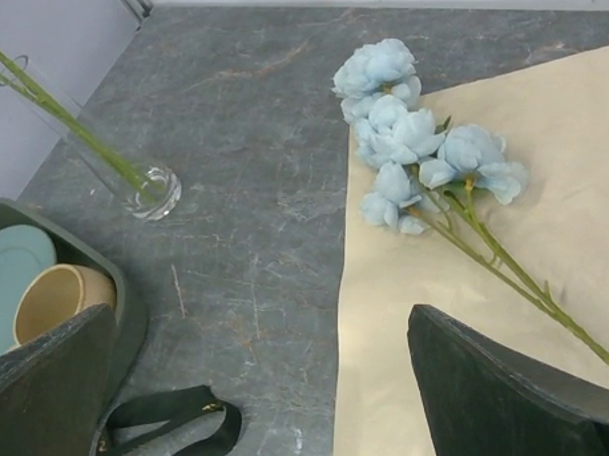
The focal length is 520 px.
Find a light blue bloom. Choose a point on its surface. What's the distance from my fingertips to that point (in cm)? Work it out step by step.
Where the fingertips would meet: pixel (261, 317), depth ≈ 14.9 cm
Light blue bloom: pixel (472, 150), depth ≈ 37.3 cm
Forward = object depth - fingertip depth = 37.3 - 14.9 = 22.4 cm
Right of the fingertips ≈ 15.0 cm
Down from the fingertips ≈ -8.8 cm
Straight-line distance = √(forward² + right² + down²) = √(22.4² + 15.0² + (-8.8)²) = 28.4 cm
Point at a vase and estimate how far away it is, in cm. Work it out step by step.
Location: (144, 186)
Opposite edges: (15, 58), (169, 211)
Size in the image = √((169 - 15)² + (211 - 58)²) = 217 px
Real size ≈ 21.6 cm
Depth = focal length · real size / size in the image = 520 · 21.6 / 217 = 51.8 cm
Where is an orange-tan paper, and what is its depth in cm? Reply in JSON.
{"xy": [599, 122], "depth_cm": 41.0}
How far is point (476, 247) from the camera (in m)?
0.406
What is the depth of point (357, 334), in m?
0.417
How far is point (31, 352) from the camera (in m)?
0.106
